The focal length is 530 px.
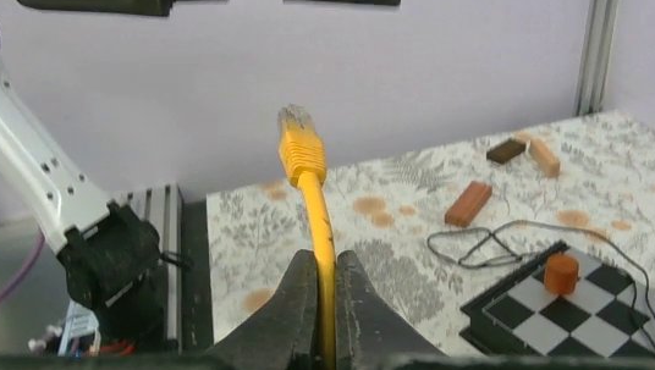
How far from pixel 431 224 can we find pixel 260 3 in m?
0.386

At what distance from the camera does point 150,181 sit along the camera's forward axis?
84.1cm

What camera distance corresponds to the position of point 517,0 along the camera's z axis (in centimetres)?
82.5

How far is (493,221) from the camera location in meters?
0.680

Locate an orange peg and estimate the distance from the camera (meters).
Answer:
[561, 271], 0.499 meters

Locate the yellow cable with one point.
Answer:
(325, 325)

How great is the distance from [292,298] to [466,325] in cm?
47.8

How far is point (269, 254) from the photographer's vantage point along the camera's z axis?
67.6 centimetres

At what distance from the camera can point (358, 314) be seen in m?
0.095

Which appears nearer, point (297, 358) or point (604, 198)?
point (297, 358)

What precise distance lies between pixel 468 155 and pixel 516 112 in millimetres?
173

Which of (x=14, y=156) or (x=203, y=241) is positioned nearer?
(x=14, y=156)

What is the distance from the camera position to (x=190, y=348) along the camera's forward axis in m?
0.562

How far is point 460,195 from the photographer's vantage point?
0.738 m

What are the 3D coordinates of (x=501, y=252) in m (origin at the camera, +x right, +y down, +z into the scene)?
(0.208, 0.081, 0.629)

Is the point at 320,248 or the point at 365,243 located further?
the point at 365,243

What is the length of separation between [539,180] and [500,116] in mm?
213

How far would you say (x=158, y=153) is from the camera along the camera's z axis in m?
0.822

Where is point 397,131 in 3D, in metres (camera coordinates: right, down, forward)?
(0.119, -0.090, 0.896)
